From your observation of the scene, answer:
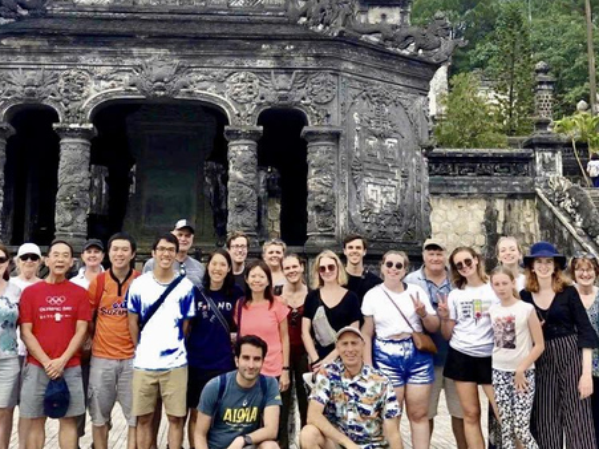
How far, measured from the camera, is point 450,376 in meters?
6.08

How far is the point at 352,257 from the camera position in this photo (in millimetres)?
6105

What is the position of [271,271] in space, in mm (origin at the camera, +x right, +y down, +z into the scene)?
(-235, 391, 6125)

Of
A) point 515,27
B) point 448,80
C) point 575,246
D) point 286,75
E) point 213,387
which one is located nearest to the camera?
point 213,387

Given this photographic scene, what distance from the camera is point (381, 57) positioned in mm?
14775

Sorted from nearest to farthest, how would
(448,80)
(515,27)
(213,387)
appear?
(213,387), (515,27), (448,80)

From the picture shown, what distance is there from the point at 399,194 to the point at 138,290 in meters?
9.59

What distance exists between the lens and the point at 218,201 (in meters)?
16.6

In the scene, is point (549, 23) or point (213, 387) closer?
point (213, 387)

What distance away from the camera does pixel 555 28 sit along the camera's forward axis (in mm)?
55261

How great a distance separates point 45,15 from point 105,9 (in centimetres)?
124

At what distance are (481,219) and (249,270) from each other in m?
14.2

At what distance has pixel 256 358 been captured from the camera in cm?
513

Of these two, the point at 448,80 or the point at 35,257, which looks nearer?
the point at 35,257

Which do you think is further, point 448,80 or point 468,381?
point 448,80

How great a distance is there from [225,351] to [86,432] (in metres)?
2.95

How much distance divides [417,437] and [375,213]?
8478mm

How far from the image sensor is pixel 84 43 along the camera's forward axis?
13.8 meters

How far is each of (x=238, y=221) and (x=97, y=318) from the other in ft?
25.5

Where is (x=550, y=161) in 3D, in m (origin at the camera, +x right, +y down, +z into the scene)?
(6.70, -1.70, 19.83)

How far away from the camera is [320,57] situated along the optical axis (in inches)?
558

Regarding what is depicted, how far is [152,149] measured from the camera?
1641 centimetres

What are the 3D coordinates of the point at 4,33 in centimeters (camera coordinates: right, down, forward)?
(-565, -365, 1367)
